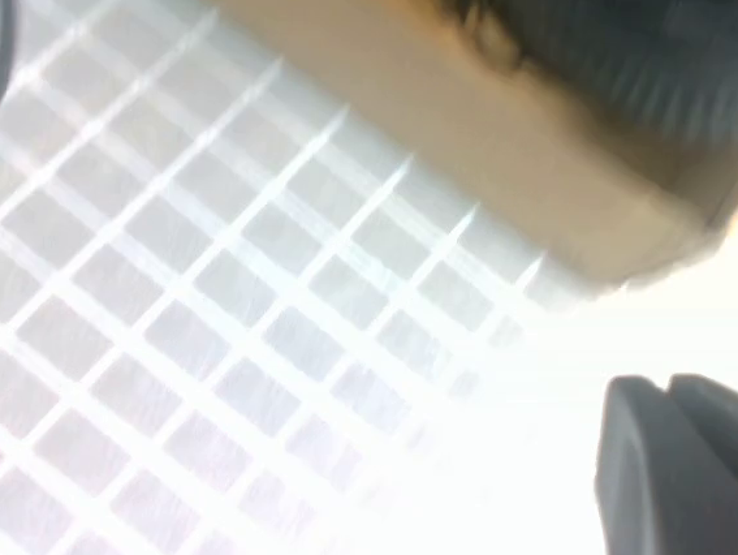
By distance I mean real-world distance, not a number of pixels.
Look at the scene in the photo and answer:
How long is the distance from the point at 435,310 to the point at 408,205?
0.064 meters

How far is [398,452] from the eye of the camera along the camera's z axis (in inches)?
16.49

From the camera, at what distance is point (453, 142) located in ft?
1.322

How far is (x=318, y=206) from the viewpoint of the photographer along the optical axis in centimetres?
44.5

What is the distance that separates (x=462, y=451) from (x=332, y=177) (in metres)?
0.170

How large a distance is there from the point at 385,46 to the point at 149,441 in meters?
0.228

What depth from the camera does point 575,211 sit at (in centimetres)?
38.2

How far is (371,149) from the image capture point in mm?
458

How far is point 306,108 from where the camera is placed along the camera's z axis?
1.501 feet

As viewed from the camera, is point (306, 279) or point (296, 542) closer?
point (296, 542)

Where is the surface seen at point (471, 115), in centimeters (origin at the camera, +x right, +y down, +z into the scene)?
(4.8, -7.5, 36.6)

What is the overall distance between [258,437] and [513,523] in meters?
0.143

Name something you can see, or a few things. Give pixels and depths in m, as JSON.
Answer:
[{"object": "checked table", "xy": [215, 356], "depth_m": 0.414}]

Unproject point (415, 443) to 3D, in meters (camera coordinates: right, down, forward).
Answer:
(0.025, 0.090, 0.422)

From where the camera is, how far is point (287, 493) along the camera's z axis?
0.404m

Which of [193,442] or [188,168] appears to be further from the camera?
[188,168]

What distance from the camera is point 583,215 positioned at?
1.249ft

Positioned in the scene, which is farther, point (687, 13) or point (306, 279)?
point (306, 279)
